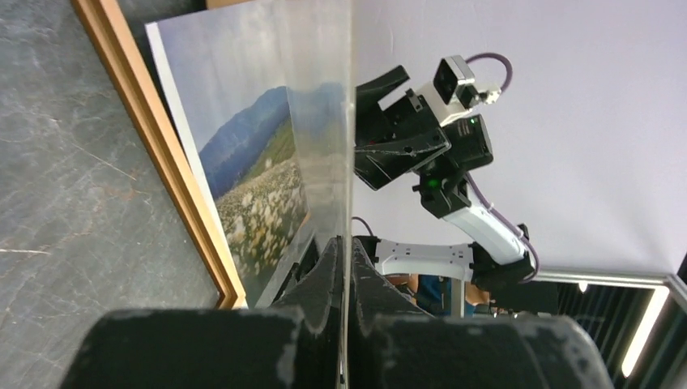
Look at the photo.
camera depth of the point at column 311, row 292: 0.084 meters
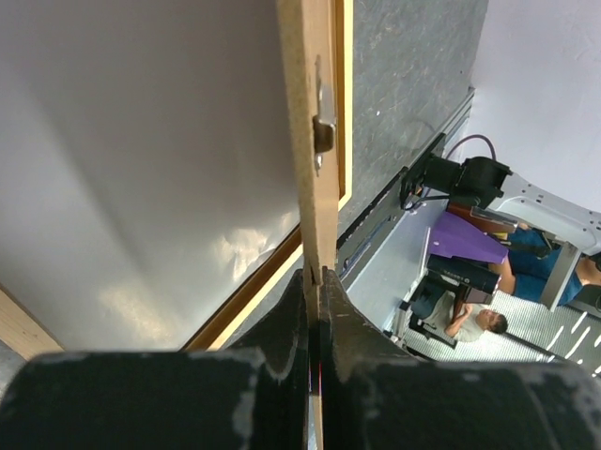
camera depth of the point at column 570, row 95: 0.829 meters
